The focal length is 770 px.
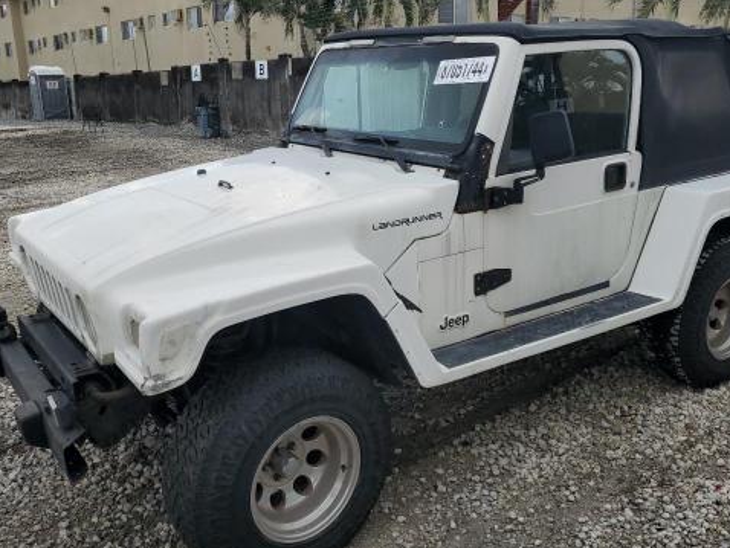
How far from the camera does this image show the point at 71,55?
44825mm

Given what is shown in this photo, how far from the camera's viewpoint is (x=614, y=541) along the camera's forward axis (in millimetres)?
3143

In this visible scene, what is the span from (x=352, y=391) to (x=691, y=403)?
2306mm

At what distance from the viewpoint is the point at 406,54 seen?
3.88 meters

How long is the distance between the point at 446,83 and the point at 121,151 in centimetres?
1623

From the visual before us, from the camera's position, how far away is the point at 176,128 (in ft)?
85.3

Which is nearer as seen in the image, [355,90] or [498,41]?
[498,41]

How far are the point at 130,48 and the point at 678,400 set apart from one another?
38656 mm

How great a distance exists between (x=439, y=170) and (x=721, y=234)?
2.03 meters

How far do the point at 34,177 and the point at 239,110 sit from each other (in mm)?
8595

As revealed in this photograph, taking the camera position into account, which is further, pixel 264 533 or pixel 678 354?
pixel 678 354

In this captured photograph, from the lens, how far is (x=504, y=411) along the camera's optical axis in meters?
4.26

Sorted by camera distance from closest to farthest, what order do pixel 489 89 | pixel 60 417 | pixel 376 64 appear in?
pixel 60 417
pixel 489 89
pixel 376 64

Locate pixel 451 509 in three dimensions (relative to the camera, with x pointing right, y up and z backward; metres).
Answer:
(0.39, -1.06, -3.42)

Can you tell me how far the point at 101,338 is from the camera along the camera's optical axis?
111 inches

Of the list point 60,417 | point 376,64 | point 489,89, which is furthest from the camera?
point 376,64

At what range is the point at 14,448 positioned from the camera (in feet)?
13.6

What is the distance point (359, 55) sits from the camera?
4.20 meters

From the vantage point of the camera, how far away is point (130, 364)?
8.66 feet

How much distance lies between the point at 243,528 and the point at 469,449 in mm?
1480

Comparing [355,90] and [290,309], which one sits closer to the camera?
[290,309]

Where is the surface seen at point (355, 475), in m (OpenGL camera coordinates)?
(-0.04, -0.81, -3.07)

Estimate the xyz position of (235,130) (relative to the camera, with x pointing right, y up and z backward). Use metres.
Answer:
(-3.75, 4.18, -22.64)
